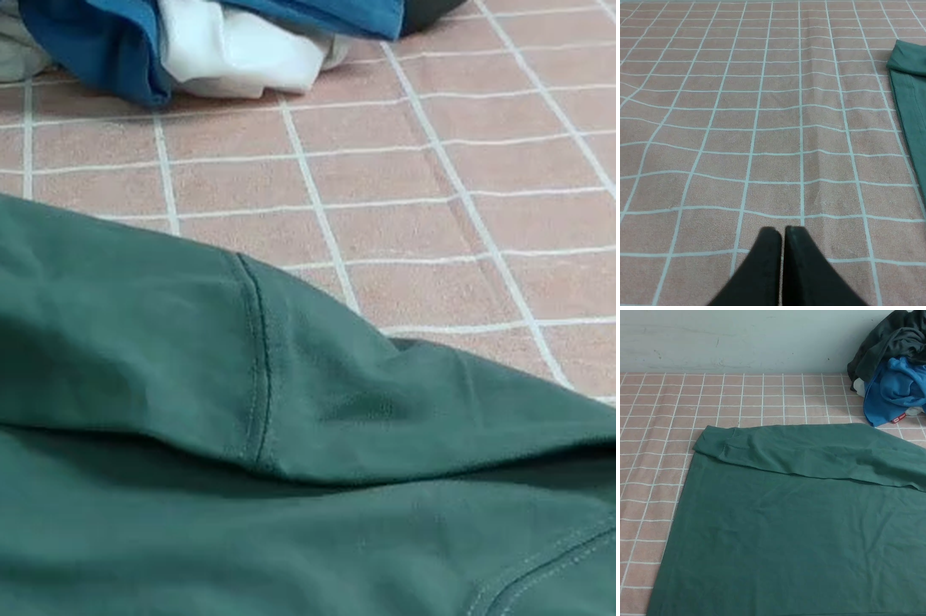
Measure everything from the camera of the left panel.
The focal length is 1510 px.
Of pixel (499, 491) and pixel (467, 155), the one in front from the camera's view is pixel (499, 491).
Of pixel (568, 242) and pixel (303, 527), the one in front from the camera's view is pixel (303, 527).
Of pixel (255, 280) and pixel (231, 109), the one in front from the camera's view is pixel (255, 280).
The picture puts pixel (416, 123) at a depth of 22.4 in.
